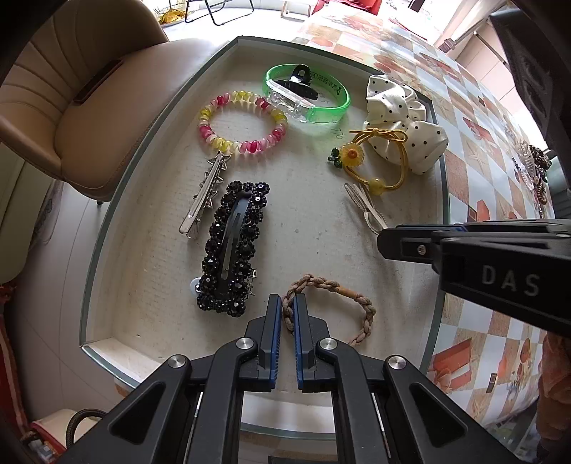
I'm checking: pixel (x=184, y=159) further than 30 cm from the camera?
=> no
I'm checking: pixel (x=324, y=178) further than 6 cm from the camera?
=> yes
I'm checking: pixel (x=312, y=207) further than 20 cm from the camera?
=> no
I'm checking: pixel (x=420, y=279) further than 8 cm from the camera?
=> yes
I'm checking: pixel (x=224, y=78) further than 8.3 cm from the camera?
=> yes
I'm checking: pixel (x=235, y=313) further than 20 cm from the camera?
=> no
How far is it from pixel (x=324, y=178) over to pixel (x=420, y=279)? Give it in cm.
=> 11 cm
